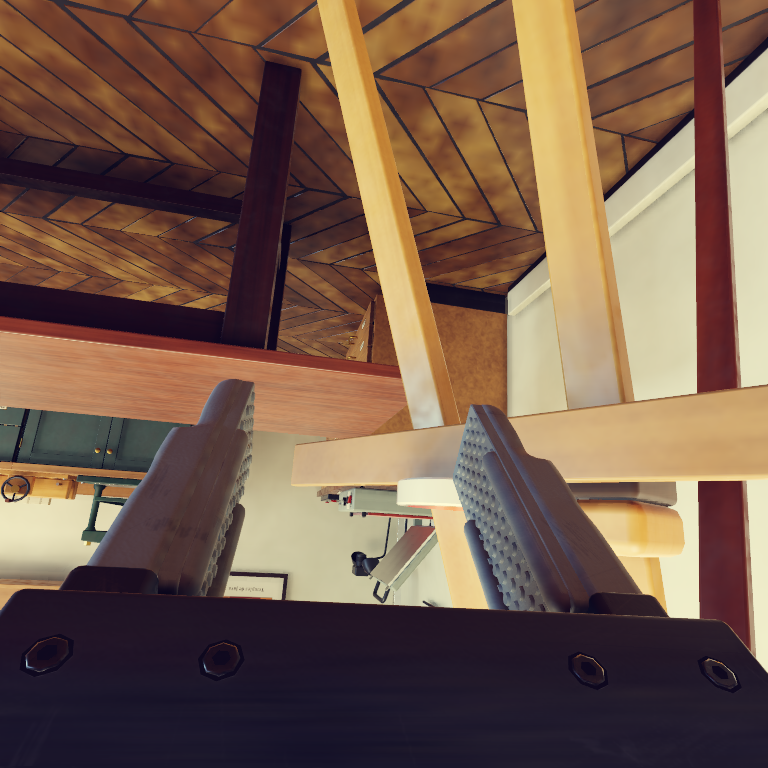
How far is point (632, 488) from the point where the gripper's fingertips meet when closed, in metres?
0.171

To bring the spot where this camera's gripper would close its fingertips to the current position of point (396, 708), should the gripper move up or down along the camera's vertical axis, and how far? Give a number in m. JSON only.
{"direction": "down", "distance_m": 0.019}

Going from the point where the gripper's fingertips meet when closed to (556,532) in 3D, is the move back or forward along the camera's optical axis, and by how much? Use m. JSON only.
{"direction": "back", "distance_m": 0.054}

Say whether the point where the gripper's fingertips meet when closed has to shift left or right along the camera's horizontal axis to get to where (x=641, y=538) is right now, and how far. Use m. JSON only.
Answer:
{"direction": "right", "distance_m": 0.134}

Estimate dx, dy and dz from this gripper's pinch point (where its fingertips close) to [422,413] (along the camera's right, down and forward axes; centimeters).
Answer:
(4.2, 1.1, 28.6)

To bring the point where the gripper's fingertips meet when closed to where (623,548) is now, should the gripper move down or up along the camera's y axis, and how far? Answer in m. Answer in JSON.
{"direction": "down", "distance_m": 0.067}

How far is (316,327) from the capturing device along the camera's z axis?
2.754 m

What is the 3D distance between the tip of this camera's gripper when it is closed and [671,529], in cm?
20.8

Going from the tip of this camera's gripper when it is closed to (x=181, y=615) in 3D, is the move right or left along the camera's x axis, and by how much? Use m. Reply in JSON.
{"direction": "left", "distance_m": 0.017}

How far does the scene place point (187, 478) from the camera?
3.81 inches

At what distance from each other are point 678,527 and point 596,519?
0.055 meters

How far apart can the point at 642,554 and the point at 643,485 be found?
34 millimetres

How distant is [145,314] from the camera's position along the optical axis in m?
0.977

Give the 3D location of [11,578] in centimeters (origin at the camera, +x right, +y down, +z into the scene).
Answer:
(-221.6, 115.7, 294.7)

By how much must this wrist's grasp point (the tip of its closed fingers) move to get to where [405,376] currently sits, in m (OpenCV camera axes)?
(0.027, -0.022, 0.303)

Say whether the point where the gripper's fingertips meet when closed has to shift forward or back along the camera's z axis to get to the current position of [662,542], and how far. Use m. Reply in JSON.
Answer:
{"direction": "forward", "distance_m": 0.103}

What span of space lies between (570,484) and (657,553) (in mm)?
53

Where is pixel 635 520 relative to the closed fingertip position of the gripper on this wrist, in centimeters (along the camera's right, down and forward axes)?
(13.2, 5.3, 9.3)

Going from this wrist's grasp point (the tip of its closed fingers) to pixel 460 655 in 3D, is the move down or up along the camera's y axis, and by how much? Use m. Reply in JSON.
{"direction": "down", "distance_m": 0.018}

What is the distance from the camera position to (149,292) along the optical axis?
2.444 m
